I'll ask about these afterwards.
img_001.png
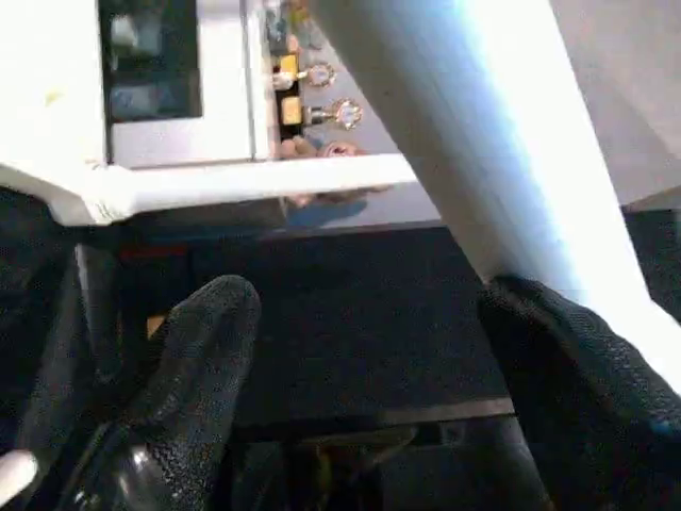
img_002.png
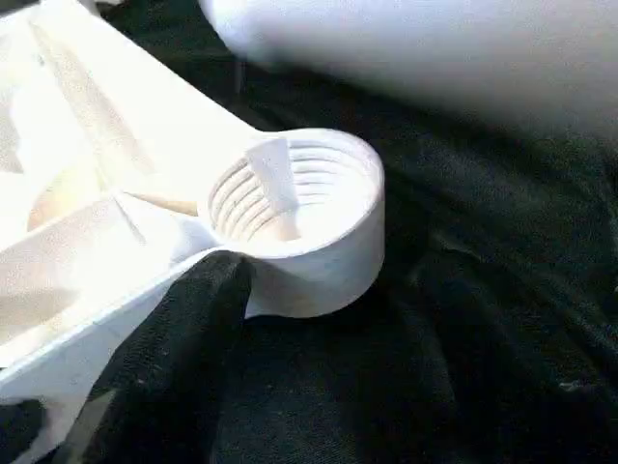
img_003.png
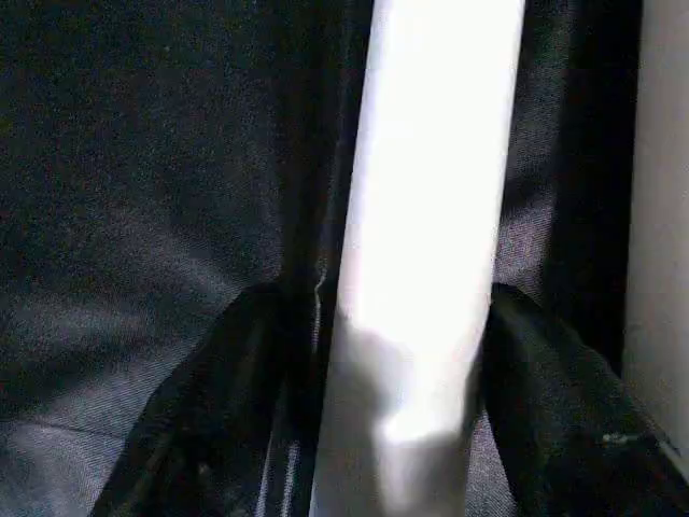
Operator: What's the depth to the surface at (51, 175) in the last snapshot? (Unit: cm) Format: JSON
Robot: {"result_cm": 12.0}
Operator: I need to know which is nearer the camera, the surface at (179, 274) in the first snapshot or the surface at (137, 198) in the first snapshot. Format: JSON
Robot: {"result": "surface at (137, 198) in the first snapshot"}
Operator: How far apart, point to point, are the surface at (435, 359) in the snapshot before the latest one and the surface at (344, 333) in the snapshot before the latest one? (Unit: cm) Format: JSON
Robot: {"result_cm": 3.5}
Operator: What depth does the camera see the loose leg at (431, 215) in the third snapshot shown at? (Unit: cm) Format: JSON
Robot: {"result_cm": 8.5}
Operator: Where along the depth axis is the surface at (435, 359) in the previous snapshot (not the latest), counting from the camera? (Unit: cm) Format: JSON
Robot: {"result_cm": 14.0}
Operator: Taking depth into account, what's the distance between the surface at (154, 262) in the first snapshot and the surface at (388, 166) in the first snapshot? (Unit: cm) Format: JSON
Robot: {"result_cm": 36.3}
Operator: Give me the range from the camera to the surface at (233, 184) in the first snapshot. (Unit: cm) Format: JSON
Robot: {"result_cm": 43.2}
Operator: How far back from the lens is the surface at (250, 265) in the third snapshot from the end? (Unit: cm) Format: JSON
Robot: {"result_cm": 61.2}
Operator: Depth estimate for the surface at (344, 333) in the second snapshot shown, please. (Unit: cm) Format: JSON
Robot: {"result_cm": 15.4}
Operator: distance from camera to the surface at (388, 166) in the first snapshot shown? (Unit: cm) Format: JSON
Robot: {"result_cm": 44.1}
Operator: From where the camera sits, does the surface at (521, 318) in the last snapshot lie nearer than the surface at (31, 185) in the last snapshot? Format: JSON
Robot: {"result": true}
